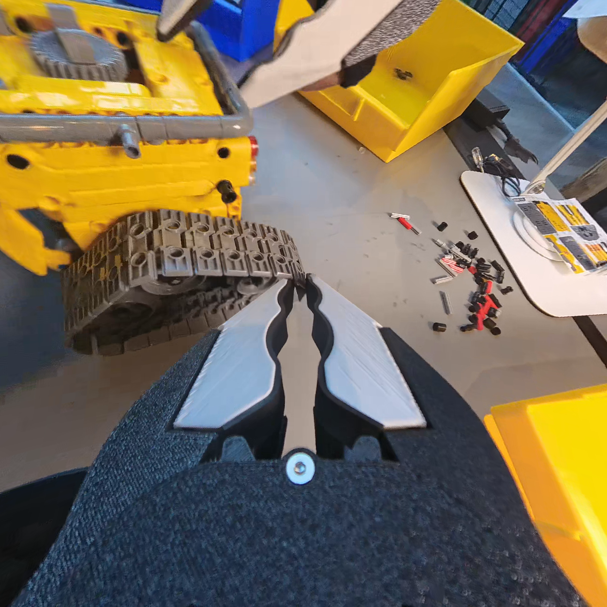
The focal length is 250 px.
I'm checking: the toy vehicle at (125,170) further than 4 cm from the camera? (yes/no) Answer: Yes
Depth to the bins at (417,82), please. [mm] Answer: The bins at (417,82) sits 456 mm from the camera.
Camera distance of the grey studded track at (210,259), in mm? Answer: The estimated depth of the grey studded track at (210,259) from the camera is 111 mm.
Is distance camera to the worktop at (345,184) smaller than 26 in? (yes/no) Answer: Yes
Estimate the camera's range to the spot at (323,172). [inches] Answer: Measured from the camera, the spot at (323,172) is 11.3 in away.
